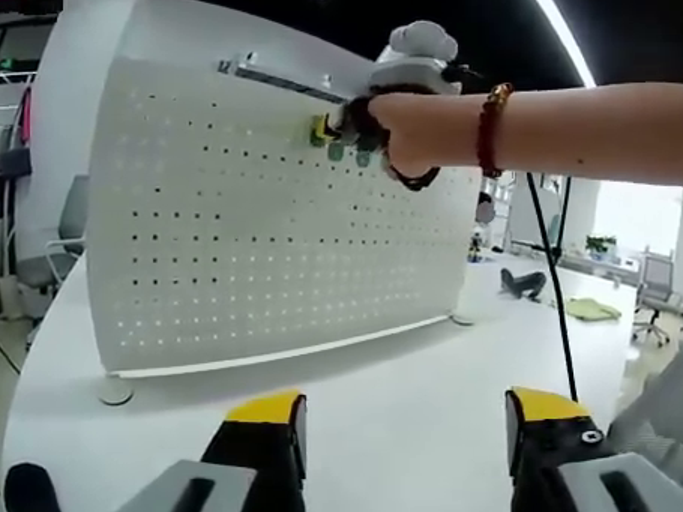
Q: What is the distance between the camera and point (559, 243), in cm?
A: 191.4 cm
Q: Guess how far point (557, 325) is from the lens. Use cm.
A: 68.3 cm
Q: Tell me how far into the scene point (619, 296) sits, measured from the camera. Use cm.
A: 104.3 cm
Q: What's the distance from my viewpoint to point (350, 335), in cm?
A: 53.7 cm
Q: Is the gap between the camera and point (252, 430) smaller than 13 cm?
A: Yes
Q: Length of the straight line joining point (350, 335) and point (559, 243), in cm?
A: 208.7 cm
